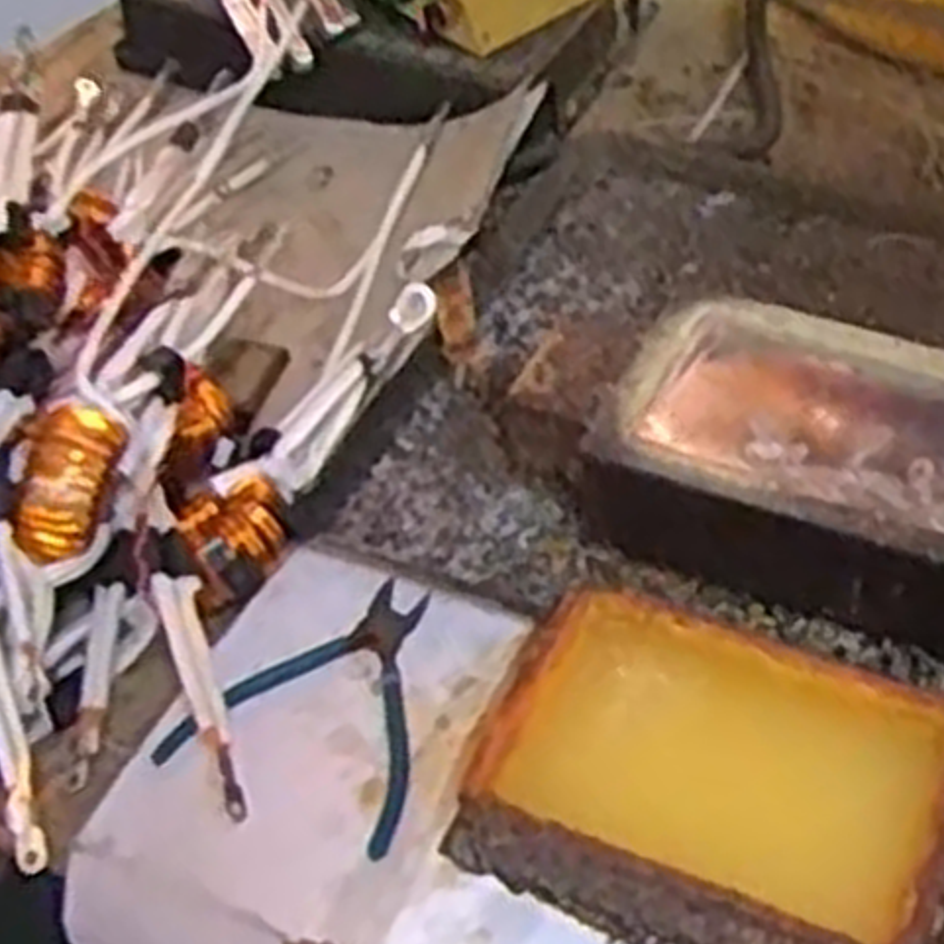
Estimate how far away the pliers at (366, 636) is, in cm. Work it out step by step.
Edges: (150, 760), (429, 593)
Actual span across the view ≈ 15.8 cm
Span in the image = √((429 - 150)² + (760 - 593)²) = 325 px
Focal length ≈ 1520 px
Distance = focal length × actual span / span in the image = 1520 × 15.8 / 325 = 73.9 cm
